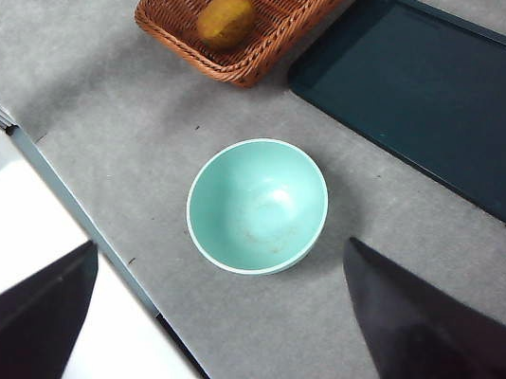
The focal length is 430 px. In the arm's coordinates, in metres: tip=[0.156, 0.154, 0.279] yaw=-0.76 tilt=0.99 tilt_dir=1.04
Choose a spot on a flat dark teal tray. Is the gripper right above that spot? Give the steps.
Flat dark teal tray: pixel (422, 85)
Going straight down, the gripper lands at: (328, 367)
Error right in the image ≈ 0.122 m
Error up in the image ≈ 0.240 m
Image right, in the arm's axes = (cos(yaw), sin(yaw)) = (cos(-0.76), sin(-0.76)) = (0.725, -0.689)
Image up, in the arm's axes = (-sin(yaw), cos(yaw)) = (0.689, 0.725)
Move = error right × image right + error up × image up = 0.122 × (0.725, -0.689) + 0.240 × (0.689, 0.725) = (0.254, 0.090) m
Goal = tip + move = (0.156, 0.154) + (0.254, 0.090) = (0.410, 0.244) m
Distance to move = √(0.254² + 0.090²) = 0.269 m
Lined up (within 0.02 m)? 0.269 ≥ 0.02, so no
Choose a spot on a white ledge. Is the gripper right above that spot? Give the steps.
White ledge: pixel (14, 237)
Going straight down, the gripper lands at: (328, 367)
Error right in the image ≈ -0.324 m
Error up in the image ≈ 0.136 m
Image right, in the arm's axes = (cos(yaw), sin(yaw)) = (cos(-0.76), sin(-0.76)) = (0.725, -0.689)
Image up, in the arm's axes = (-sin(yaw), cos(yaw)) = (0.689, 0.725)
Move = error right × image right + error up × image up = -0.324 × (0.725, -0.689) + 0.136 × (0.689, 0.725) = (-0.141, 0.322) m
Goal = tip + move = (0.156, 0.154) + (-0.141, 0.322) = (0.015, 0.476) m
Distance to move = √((-0.141)² + 0.322²) = 0.352 m
Lined up (within 0.02 m)? 0.352 ≥ 0.02, so no
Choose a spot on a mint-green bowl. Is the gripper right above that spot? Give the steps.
Mint-green bowl: pixel (257, 206)
Going straight down, the gripper lands at: (328, 367)
Error right in the image ≈ -0.048 m
Error up in the image ≈ 0.138 m
Image right, in the arm's axes = (cos(yaw), sin(yaw)) = (cos(-0.76), sin(-0.76)) = (0.725, -0.689)
Image up, in the arm's axes = (-sin(yaw), cos(yaw)) = (0.689, 0.725)
Move = error right × image right + error up × image up = -0.048 × (0.725, -0.689) + 0.138 × (0.689, 0.725) = (0.060, 0.133) m
Goal = tip + move = (0.156, 0.154) + (0.060, 0.133) = (0.216, 0.287) m
Distance to move = √(0.060² + 0.133²) = 0.146 m
Lined up (within 0.02 m)? 0.146 ≥ 0.02, so no
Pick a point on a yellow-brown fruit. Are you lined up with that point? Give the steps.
Yellow-brown fruit: pixel (225, 18)
Going straight down, the gripper lands at: (328, 367)
Error right in the image ≈ -0.059 m
Error up in the image ≈ 0.336 m
Image right, in the arm's axes = (cos(yaw), sin(yaw)) = (cos(-0.76), sin(-0.76)) = (0.725, -0.689)
Image up, in the arm's axes = (-sin(yaw), cos(yaw)) = (0.689, 0.725)
Move = error right × image right + error up × image up = -0.059 × (0.725, -0.689) + 0.336 × (0.689, 0.725) = (0.189, 0.284) m
Goal = tip + move = (0.156, 0.154) + (0.189, 0.284) = (0.345, 0.438) m
Distance to move = √(0.189² + 0.284²) = 0.341 m
Lined up (within 0.02 m)? 0.341 ≥ 0.02, so no
